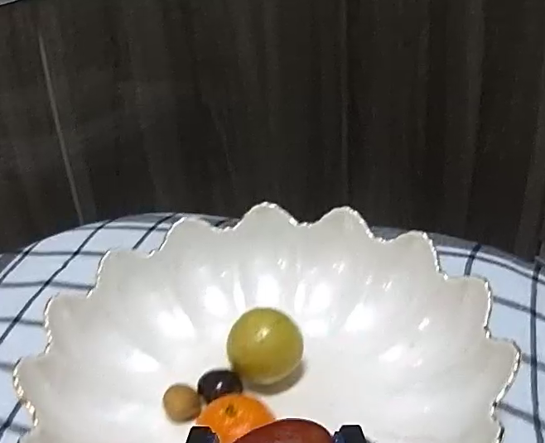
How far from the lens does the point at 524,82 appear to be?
501 mm

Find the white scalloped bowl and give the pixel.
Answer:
[118, 344]

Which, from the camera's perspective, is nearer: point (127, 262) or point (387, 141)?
point (127, 262)

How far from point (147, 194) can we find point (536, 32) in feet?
1.753

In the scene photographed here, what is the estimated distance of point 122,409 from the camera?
298 mm

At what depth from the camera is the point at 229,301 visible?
1.242 feet

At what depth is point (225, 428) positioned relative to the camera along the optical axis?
0.247 meters

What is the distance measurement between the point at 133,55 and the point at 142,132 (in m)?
0.105

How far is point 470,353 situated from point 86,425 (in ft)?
0.761

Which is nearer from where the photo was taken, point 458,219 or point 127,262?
point 127,262

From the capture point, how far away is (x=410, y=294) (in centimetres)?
33.4

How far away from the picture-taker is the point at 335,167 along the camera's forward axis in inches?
33.51

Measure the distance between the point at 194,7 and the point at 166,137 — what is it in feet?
0.593

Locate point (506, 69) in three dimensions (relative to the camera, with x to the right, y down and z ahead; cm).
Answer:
(26.0, -17.9, 51.7)

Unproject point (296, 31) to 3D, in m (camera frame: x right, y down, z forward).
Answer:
(0.034, -0.282, 0.715)

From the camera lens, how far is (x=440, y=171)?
2.178 feet

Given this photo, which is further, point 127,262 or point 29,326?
point 29,326

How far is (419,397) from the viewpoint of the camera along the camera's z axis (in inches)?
11.38
